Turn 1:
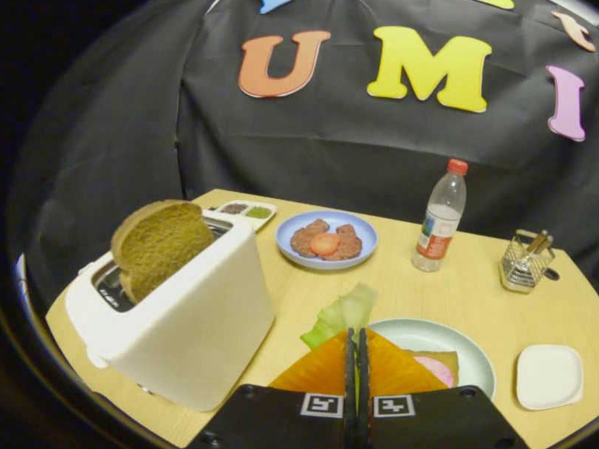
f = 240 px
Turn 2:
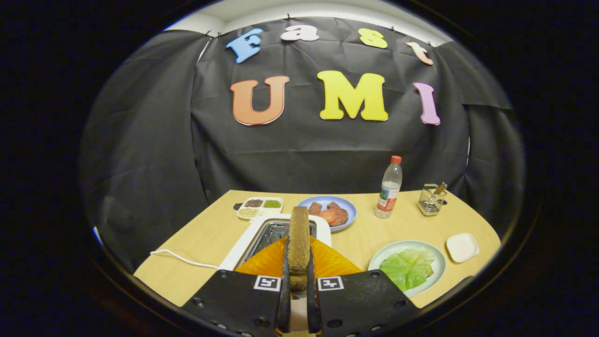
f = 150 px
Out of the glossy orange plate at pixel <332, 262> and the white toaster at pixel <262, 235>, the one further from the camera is the white toaster.
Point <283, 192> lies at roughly 807 mm from the camera.
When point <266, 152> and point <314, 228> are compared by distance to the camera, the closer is point <314, 228>.
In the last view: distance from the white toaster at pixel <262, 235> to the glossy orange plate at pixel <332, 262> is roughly 139 mm
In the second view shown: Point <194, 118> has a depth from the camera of 601 mm.
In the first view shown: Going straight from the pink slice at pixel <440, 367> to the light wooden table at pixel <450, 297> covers 186 mm.
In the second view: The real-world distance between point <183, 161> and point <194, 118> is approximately 269 mm.
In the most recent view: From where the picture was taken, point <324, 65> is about 594 mm away.
